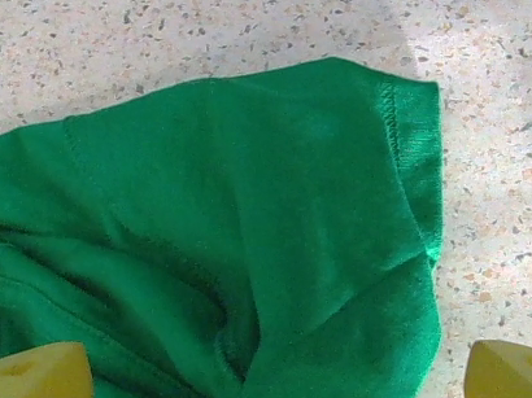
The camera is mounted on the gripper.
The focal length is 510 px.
Operator: How far ahead of the fingertips is the green t-shirt at pixel (231, 235), measured along the gripper's pointing direction? Answer in cm.
Robot: Looks like 8.0cm.
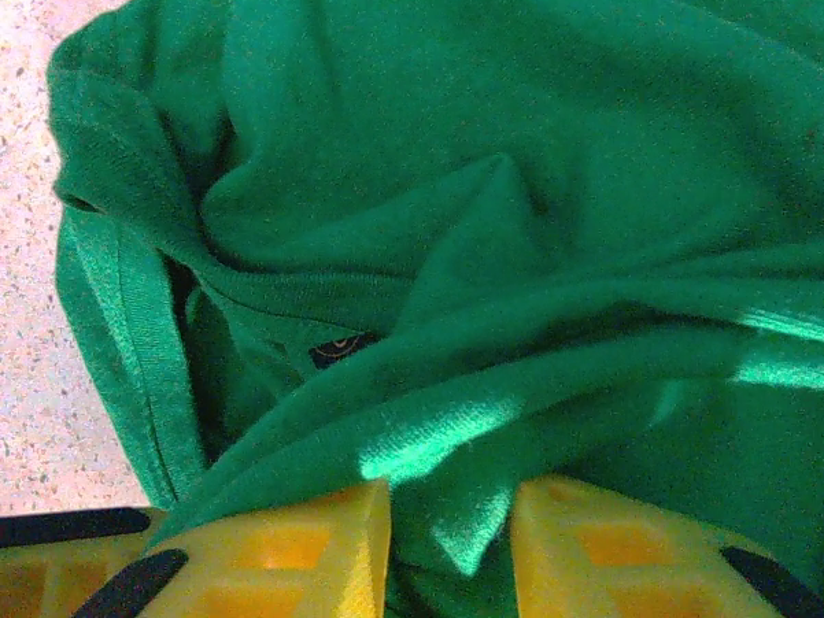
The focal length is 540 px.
Operator: How far ahead of the fingertips is the t-shirt at pixel (458, 230), measured along the gripper's pointing direction? Answer in cm.
Robot: Looks like 3.3cm.
